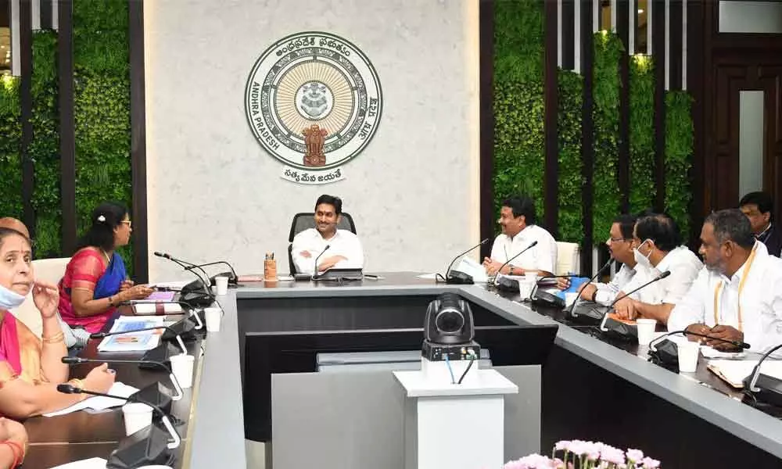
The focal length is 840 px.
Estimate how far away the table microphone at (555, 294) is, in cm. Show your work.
Edges: (532, 302), (582, 281)
True size across the view ≈ 24.8 cm
Apparent size = √((582 - 532)² + (302 - 281)²) = 54 px
Distance from the camera = focal length × true size / apparent size = 840 × 24.8 / 54 = 385.8 cm
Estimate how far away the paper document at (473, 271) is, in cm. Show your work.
Edges: (456, 261), (488, 280)
True size across the view ≈ 22.0 cm
Apparent size = √((488 - 456)² + (280 - 261)²) = 37 px
Distance from the camera = focal length × true size / apparent size = 840 × 22.0 / 37 = 499.5 cm
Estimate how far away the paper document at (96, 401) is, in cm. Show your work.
Edges: (42, 414), (138, 389)
True size across the view ≈ 23.9 cm
Apparent size = √((138 - 42)² + (414 - 389)²) = 99 px
Distance from the camera = focal length × true size / apparent size = 840 × 23.9 / 99 = 202.8 cm
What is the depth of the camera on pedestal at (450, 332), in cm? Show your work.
Edges: (456, 294), (446, 381)
True size across the view ≈ 24.5 cm
Apparent size = √((456 - 446)² + (381 - 294)²) = 88 px
Distance from the camera = focal length × true size / apparent size = 840 × 24.5 / 88 = 233.9 cm
